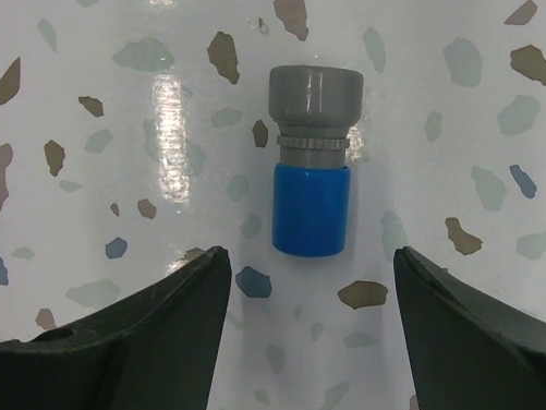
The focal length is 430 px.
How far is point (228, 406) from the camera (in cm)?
18.5
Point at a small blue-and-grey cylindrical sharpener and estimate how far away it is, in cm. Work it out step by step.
Position in the image: (313, 100)
Endpoints: (308, 257), (317, 67)
Size in the image = √((317 − 308)² + (257 − 67)²) = 190 px
True size ≈ 6.3 cm
Depth = focal length × true size ÷ size in the image = 430 × 6.3 ÷ 190 = 14.3 cm
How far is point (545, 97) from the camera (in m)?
0.171
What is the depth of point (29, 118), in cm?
16.2
